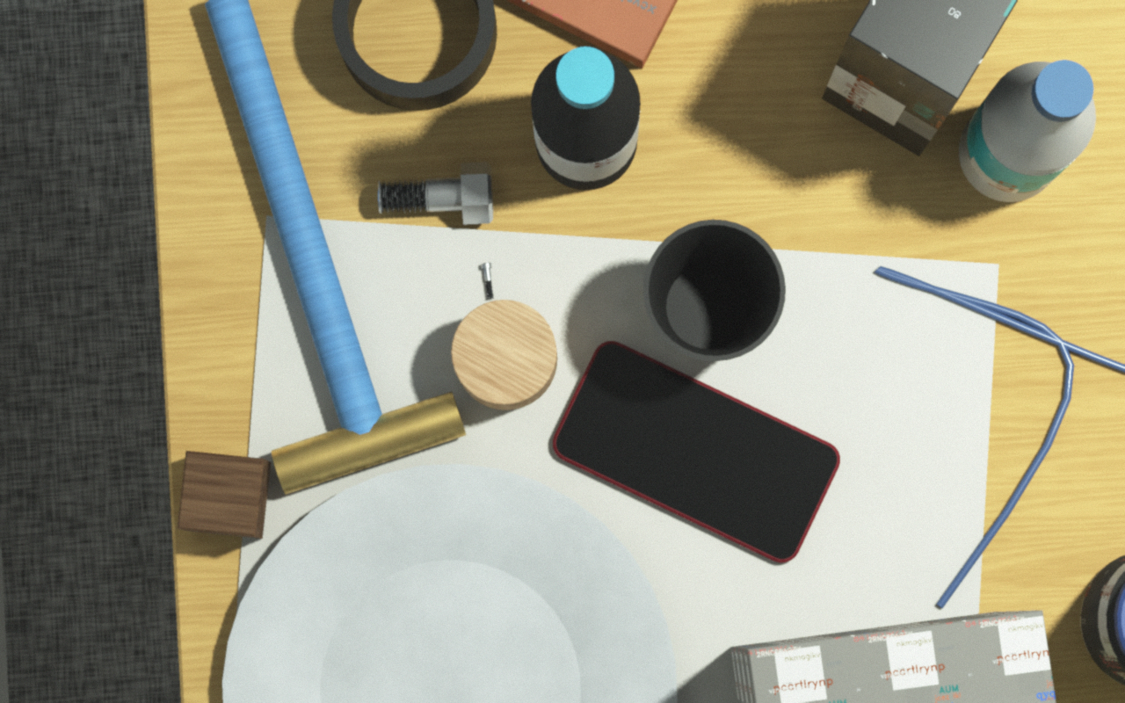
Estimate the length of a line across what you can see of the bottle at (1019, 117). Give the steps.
Actual size ~ 5.8 cm
Edges: (991, 89), (1067, 165)
Apparent size = sqrt((1067 - 991)**2 + (165 - 89)**2) = 107 px
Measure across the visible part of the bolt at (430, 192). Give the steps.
Actual size ~ 6.7 cm
Edges: (378, 192), (492, 192)
Apparent size = 492 - 378 = 114 px
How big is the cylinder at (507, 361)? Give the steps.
Actual size ~ 6.3 cm
Edges: (482, 304), (527, 404)
Apparent size = sqrt((527 - 482)**2 + (404 - 304)**2) = 110 px
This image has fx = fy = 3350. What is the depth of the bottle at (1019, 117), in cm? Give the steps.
Distance from the camera = focal length * actual size / apparent size = 3350 * 5.8 / 107 = 181.6 cm
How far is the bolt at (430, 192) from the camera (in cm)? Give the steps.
Distance from the camera = focal length * actual size / apparent size = 3350 * 6.7 / 114 = 196.9 cm
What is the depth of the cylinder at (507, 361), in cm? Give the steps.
Distance from the camera = focal length * actual size / apparent size = 3350 * 6.3 / 110 = 191.9 cm
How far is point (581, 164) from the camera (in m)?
1.86
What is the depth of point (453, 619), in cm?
194.0
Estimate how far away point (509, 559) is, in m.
1.94
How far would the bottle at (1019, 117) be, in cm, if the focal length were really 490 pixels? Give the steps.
Distance from the camera = focal length * actual size / apparent size = 490 * 5.8 / 107 = 26.6 cm
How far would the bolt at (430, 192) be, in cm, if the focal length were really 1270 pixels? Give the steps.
Distance from the camera = focal length * actual size / apparent size = 1270 * 6.7 / 114 = 74.6 cm
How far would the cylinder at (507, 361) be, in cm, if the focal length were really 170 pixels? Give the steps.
Distance from the camera = focal length * actual size / apparent size = 170 * 6.3 / 110 = 9.7 cm
